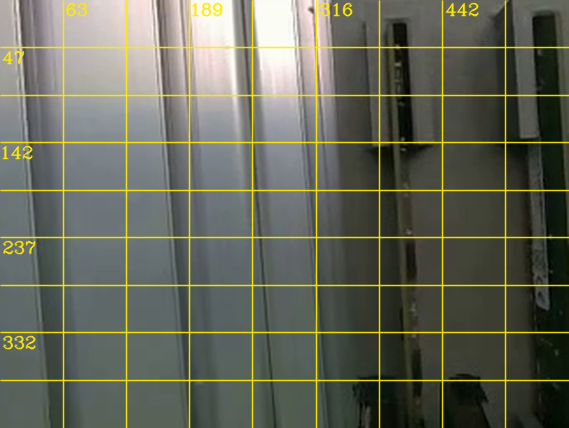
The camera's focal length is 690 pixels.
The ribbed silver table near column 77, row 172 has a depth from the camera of 20.3 cm.
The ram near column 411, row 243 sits 18.1 cm from the camera.
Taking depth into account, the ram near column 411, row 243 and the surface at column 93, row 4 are 11.3 cm apart.
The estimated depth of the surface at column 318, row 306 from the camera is 19.8 cm.
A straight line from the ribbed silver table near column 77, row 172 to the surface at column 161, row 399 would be 6.9 cm long.
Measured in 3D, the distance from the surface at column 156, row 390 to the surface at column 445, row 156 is 10.5 cm.
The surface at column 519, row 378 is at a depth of 18.4 cm.
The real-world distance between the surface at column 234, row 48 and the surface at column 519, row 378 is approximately 12.2 cm.
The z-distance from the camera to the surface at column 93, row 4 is 20.0 cm.
